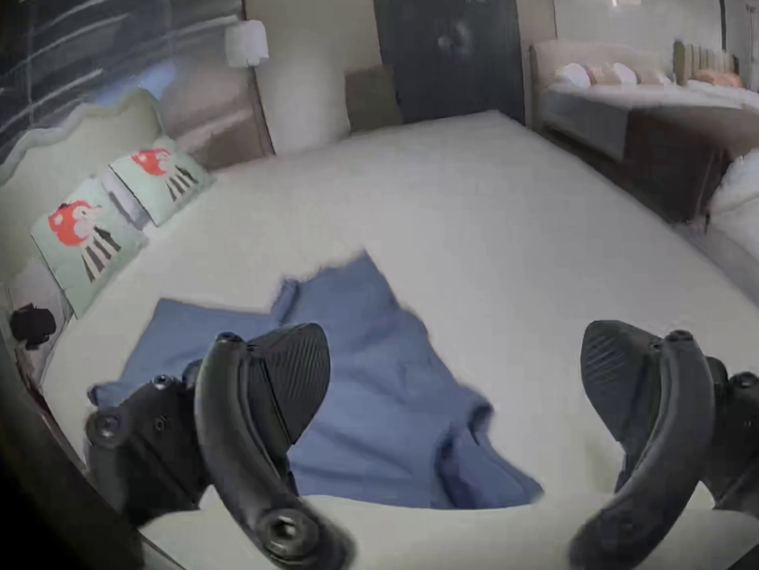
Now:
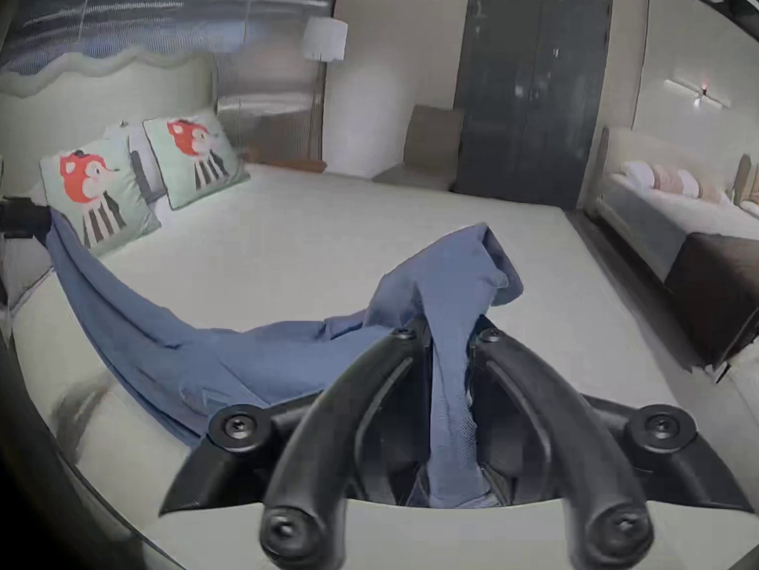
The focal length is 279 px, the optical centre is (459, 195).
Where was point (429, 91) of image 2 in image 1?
[356, 58]
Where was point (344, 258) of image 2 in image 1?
[316, 191]
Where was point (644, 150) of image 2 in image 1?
[574, 56]
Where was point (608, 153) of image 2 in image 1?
[540, 67]
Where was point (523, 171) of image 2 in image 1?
[466, 107]
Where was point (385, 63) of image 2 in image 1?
[308, 49]
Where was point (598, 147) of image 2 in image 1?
[529, 65]
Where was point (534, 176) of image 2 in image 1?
[478, 108]
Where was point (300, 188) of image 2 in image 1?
[264, 169]
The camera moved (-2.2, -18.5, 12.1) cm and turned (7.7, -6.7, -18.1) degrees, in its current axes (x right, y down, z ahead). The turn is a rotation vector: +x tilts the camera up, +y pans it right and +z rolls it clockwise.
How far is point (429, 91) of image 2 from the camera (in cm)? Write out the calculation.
Same point in image 1: (356, 58)
Lens distortion: too large to triangulate
Estimated depth: about 256.5 cm
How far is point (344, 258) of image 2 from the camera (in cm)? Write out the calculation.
Same point in image 1: (316, 191)
Lens distortion: too large to triangulate
Estimated depth: about 66.3 cm
